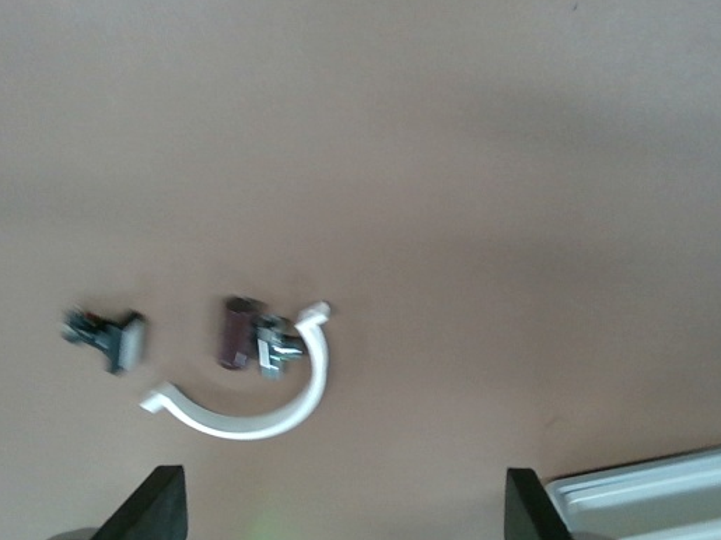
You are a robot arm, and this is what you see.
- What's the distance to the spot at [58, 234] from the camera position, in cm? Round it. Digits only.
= 46
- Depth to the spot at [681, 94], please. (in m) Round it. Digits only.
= 0.42
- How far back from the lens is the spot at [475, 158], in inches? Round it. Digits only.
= 17
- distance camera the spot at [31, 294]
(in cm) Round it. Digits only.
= 48
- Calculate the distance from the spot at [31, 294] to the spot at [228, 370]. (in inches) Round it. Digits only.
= 7
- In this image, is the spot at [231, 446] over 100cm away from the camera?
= no
